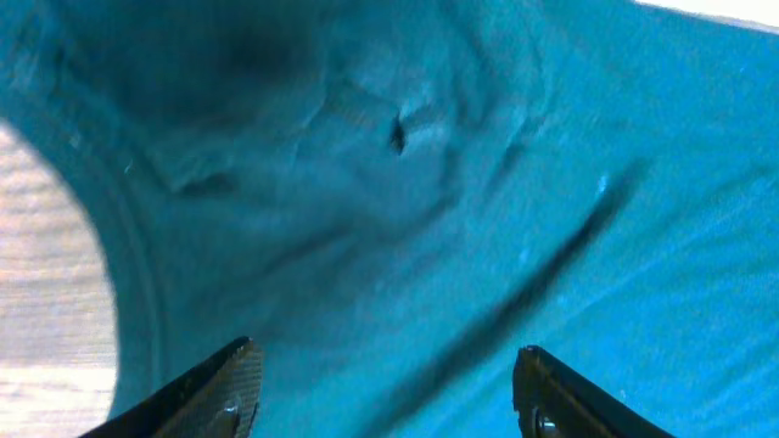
(1) to reach the fabric at (404, 186) the gripper should move how much each direction in its frame
[centimetres] Count left and down and forward as positive.
Solution: -0.6, -1.2, 8.3
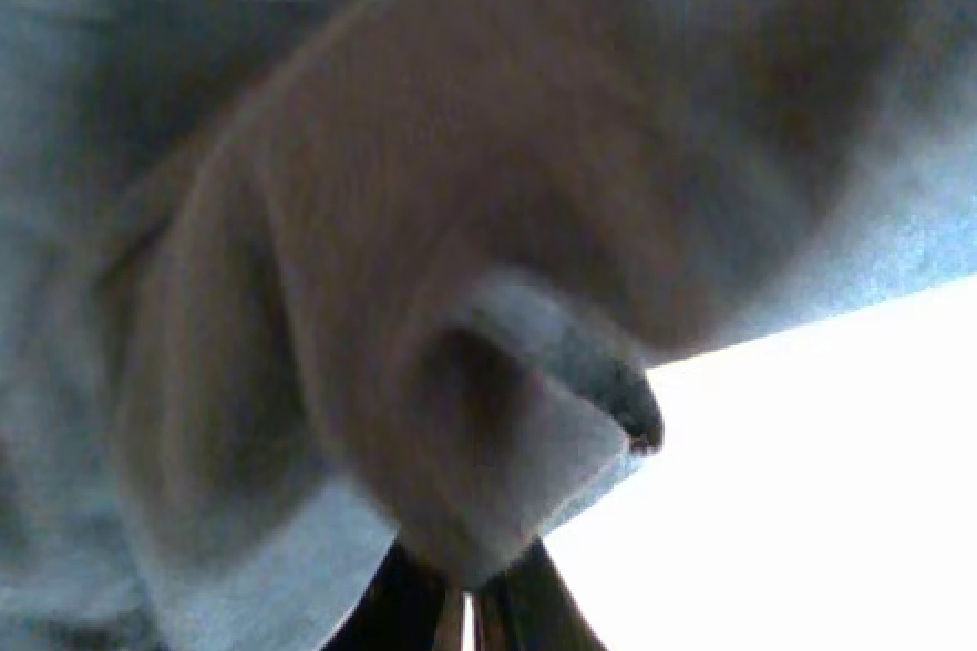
(2) to reach the garment at (12, 36) the gripper should move how much each direction in its frame
[centimetres] Use signs: + is left and down and forward.
Solution: 6.4, -5.6, 3.2
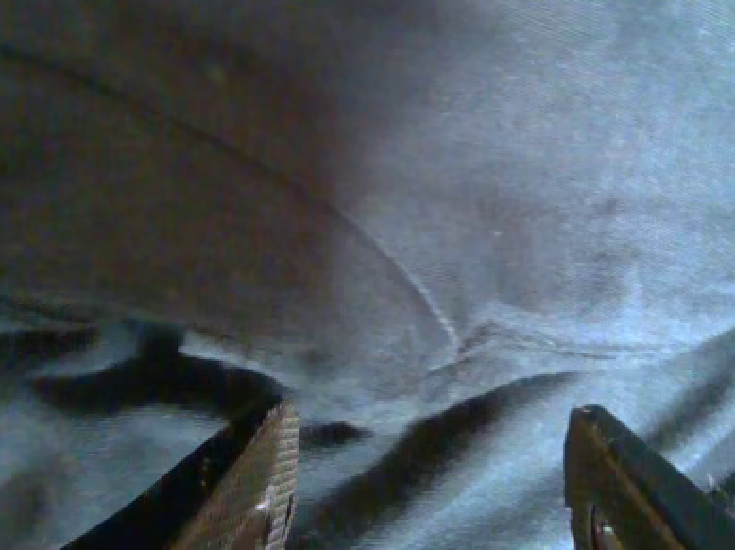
(3) to reach the garment at (458, 152) the gripper should move how much each direction in its frame
[centimetres] Use signs: + is left and down and forward.
Solution: -0.5, -3.2, 3.7
